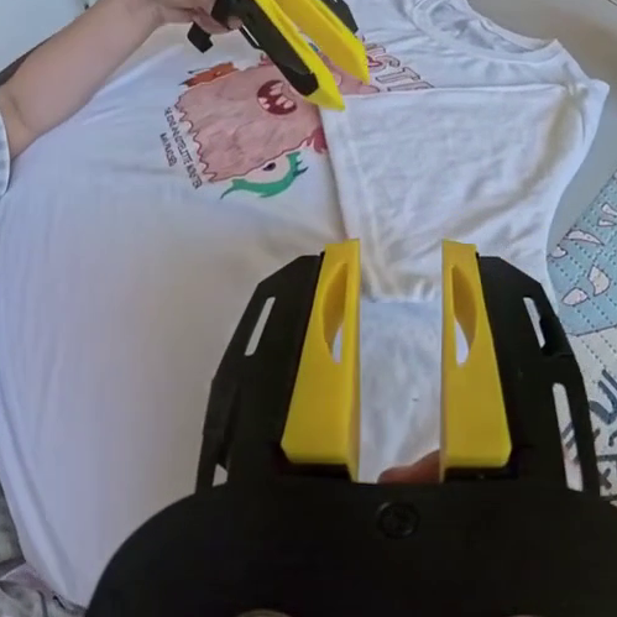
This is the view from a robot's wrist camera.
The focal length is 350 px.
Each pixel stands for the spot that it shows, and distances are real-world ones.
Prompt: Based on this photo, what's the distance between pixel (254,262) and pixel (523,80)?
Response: 0.363 m.

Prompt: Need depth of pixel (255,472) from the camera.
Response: 0.065 m.

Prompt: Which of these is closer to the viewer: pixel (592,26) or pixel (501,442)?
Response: Pixel (501,442).

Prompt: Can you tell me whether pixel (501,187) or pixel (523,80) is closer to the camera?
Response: Pixel (501,187).

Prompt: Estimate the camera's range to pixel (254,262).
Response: 0.257 m.

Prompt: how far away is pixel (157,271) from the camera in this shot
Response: 0.269 m.

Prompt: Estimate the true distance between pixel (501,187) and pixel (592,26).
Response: 0.566 m.

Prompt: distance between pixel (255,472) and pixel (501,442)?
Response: 0.047 m.

